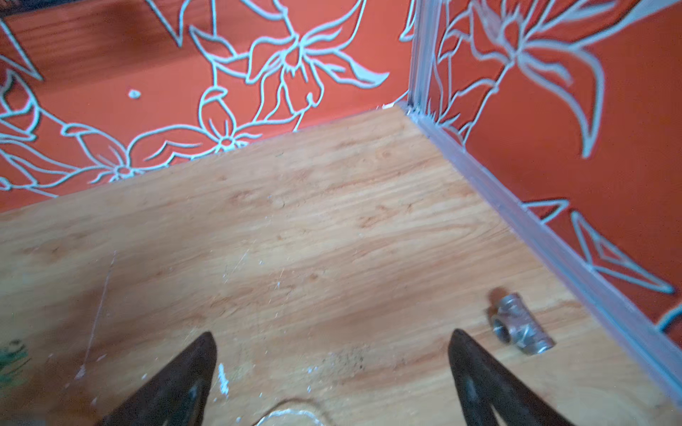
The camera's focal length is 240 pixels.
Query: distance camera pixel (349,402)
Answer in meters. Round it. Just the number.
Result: 0.22
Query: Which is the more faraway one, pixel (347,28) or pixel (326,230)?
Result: pixel (347,28)
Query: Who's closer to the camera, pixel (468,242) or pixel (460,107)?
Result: pixel (468,242)
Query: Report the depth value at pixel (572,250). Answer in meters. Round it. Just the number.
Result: 0.34
